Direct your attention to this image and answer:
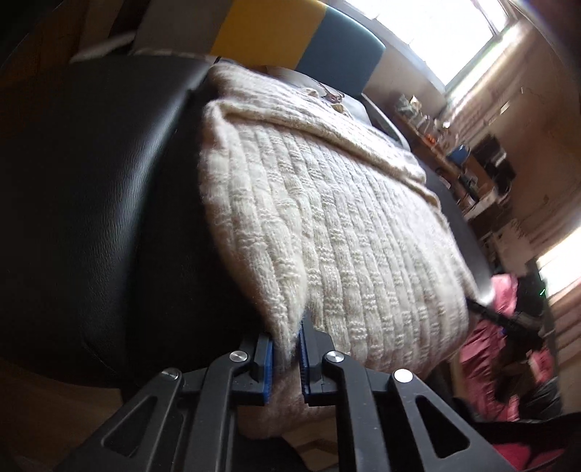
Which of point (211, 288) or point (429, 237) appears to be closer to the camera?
point (211, 288)

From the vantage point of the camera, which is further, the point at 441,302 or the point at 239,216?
the point at 441,302

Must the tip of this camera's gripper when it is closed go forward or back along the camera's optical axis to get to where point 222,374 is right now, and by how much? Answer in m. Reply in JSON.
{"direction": "back", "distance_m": 0.065}

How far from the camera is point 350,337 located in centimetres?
13.3

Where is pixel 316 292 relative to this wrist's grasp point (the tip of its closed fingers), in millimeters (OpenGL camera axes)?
(19, 10, -5)

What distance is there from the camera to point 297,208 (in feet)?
0.532

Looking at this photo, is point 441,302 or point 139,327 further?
point 441,302

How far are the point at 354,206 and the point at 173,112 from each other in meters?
0.221

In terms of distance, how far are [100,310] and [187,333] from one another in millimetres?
53

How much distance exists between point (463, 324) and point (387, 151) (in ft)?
0.993

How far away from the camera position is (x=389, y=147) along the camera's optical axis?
14.10 inches

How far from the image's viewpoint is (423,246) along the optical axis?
0.816 ft

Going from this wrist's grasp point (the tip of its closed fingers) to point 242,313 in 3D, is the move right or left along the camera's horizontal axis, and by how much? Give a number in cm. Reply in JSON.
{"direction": "left", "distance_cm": 2.5}

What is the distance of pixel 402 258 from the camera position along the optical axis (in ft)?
0.677

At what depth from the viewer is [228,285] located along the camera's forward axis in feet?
0.429

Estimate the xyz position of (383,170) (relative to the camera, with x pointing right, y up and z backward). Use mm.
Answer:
(150, 126, -302)

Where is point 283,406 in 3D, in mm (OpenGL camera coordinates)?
(-2, -81, -98)

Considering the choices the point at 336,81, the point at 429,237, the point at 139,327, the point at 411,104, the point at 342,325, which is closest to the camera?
the point at 139,327

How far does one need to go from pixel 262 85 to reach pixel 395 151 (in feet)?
0.928

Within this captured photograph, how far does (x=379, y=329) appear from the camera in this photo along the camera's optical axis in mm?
145

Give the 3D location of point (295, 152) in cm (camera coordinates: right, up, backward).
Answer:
(1.0, 9.8, -20.2)

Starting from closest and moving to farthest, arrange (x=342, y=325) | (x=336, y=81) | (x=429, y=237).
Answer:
(x=342, y=325) < (x=429, y=237) < (x=336, y=81)

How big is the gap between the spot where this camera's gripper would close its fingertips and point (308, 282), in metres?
0.022

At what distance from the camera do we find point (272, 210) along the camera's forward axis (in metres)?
0.140

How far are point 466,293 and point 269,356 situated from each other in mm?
332

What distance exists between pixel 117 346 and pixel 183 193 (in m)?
0.114

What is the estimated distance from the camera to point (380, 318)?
151mm
